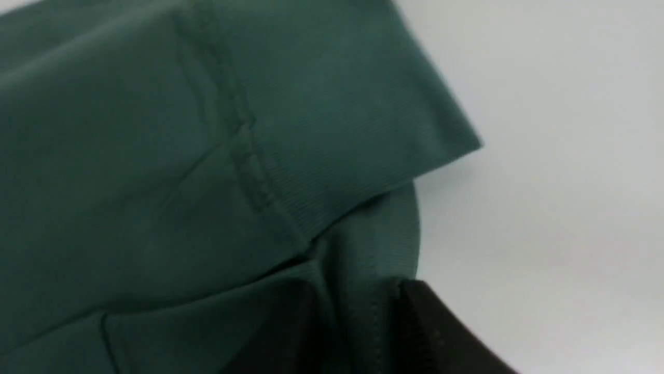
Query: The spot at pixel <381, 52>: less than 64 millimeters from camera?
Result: no
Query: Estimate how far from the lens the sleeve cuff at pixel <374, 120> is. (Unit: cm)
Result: 11 centimeters
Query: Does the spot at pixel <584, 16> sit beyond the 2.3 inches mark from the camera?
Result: yes
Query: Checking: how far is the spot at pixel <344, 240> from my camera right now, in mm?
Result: 109 millimeters
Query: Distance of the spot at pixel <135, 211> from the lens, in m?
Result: 0.12 meters
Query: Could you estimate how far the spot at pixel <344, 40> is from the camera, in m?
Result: 0.12 meters
